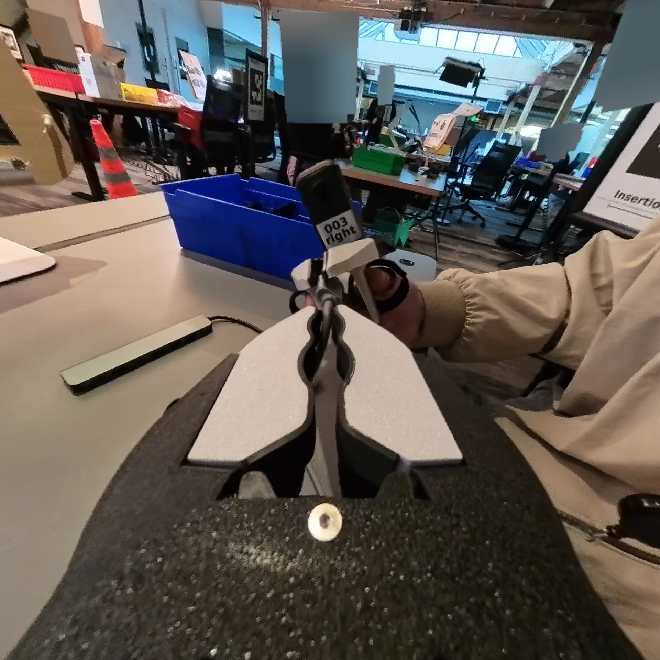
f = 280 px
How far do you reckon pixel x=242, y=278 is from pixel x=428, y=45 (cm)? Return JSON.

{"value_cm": 678.1}

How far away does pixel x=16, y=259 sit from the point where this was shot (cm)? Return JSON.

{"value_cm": 38.4}

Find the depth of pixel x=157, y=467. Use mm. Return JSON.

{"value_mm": 61}

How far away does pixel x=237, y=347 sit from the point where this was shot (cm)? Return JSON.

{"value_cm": 31.8}

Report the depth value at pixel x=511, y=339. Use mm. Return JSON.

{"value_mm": 325}

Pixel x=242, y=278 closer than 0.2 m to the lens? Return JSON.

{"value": false}

